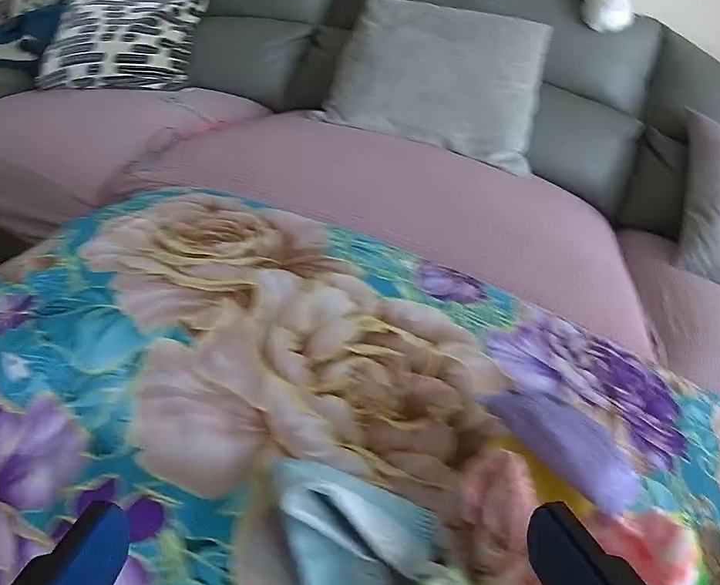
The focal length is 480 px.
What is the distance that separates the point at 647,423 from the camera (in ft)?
1.11

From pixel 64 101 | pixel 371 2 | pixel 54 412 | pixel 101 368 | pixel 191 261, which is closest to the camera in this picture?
pixel 54 412

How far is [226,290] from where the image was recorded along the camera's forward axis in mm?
355

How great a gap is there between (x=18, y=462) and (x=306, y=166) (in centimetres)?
52.1

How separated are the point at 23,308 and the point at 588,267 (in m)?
0.62

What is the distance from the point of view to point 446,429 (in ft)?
0.95

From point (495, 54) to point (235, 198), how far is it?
0.64 meters

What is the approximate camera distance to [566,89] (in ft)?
3.02

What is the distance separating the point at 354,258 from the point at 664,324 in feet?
1.48

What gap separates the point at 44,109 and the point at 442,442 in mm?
1009

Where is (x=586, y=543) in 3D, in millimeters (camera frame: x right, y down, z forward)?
(48, 49, 79)

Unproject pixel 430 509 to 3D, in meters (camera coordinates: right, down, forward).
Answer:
(0.041, 0.118, 0.239)

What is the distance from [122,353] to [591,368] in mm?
376

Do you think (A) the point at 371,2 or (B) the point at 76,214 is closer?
(B) the point at 76,214

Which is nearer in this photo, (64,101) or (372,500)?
(372,500)

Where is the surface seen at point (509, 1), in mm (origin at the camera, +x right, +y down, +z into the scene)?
(340, -666, 886)

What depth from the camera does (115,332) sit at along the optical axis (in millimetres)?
290

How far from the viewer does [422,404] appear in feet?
0.99

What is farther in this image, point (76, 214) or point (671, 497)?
point (76, 214)

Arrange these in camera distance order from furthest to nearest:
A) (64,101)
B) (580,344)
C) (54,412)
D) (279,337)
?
(64,101)
(580,344)
(279,337)
(54,412)

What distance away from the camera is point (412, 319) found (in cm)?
38.0

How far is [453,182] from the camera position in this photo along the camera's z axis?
0.68 metres

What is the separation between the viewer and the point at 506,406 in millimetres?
251
